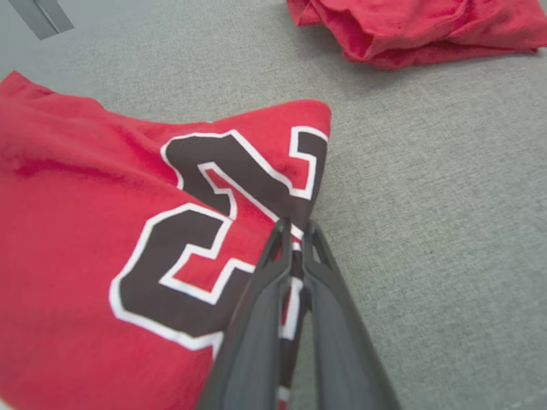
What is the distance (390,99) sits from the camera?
159 millimetres

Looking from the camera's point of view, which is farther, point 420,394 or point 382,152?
point 382,152

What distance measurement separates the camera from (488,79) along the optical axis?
0.515 feet

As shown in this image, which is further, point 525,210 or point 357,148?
point 357,148

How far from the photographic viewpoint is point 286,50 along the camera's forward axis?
205 millimetres

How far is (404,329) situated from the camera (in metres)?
0.097

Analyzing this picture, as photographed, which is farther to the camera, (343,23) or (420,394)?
(343,23)

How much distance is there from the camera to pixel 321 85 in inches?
6.97

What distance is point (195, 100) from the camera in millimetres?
184

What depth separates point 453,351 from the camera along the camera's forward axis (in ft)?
0.297

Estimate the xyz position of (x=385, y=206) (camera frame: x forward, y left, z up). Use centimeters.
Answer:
(12.2, -4.9, -0.1)

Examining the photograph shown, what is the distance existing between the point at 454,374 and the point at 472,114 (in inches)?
4.99

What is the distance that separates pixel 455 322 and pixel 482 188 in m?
0.061

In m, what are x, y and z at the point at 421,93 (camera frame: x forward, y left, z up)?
(0.158, -0.085, 0.065)

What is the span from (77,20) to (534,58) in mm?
768

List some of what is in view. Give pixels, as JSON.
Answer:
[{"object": "cloth", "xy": [64, 228]}]

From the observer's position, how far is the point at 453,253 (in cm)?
10.7
